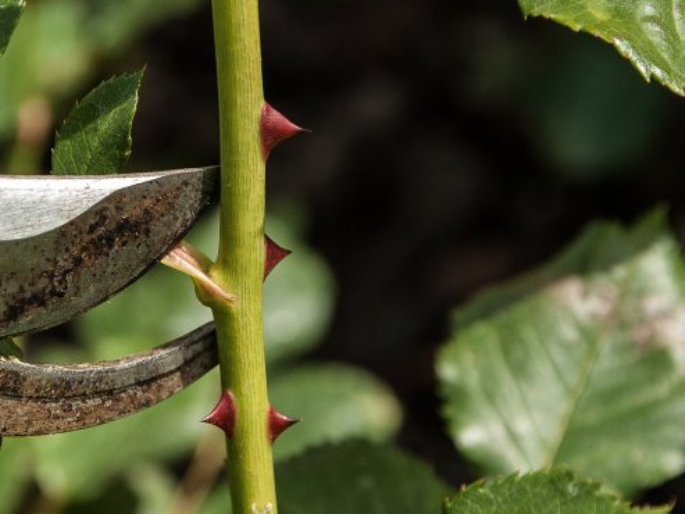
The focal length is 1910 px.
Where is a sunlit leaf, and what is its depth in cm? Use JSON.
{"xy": [97, 129], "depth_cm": 30.2}
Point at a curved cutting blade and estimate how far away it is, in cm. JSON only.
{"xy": [20, 385], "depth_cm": 30.2}
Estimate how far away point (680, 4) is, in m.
0.30
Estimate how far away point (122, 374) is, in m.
0.31
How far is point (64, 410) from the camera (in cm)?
30.5
